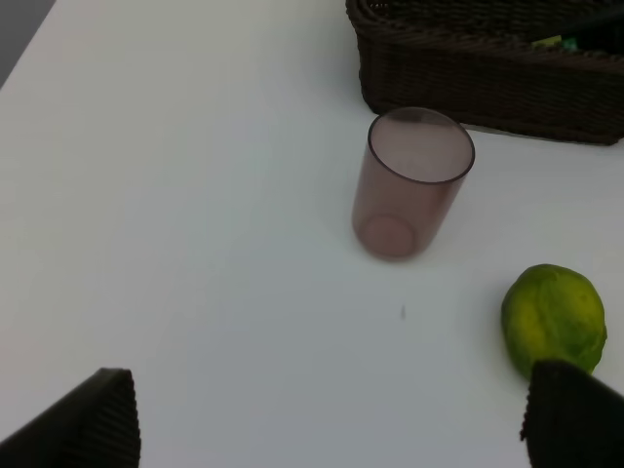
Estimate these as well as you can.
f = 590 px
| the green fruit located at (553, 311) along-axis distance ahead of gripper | 21.2 cm |
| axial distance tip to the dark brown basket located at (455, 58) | 37.3 cm |
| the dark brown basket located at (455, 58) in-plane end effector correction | 10.5 cm to the right and 2.4 cm up |
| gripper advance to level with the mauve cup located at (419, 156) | 29.2 cm |
